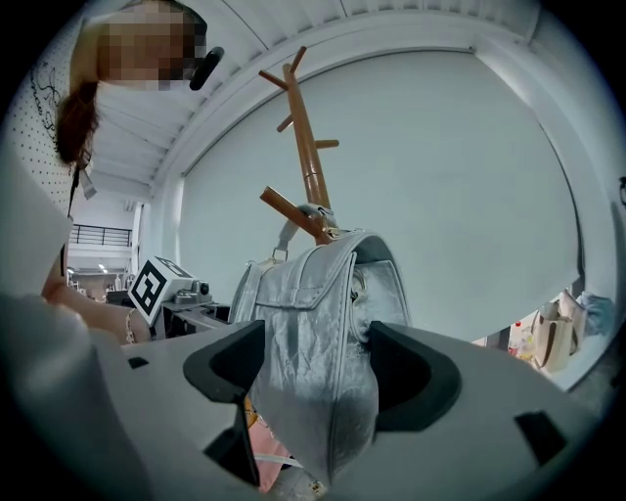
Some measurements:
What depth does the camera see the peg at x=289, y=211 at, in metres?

Approximately 0.159 metres.

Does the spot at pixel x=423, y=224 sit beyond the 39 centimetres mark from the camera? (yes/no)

Yes.

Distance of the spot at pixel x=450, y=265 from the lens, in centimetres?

Approximately 47.0 centimetres.

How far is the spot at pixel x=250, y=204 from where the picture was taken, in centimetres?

Approximately 91.5 centimetres.

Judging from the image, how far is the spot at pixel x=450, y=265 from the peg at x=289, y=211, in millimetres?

Approximately 670 millimetres.

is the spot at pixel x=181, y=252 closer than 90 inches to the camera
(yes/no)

Yes.

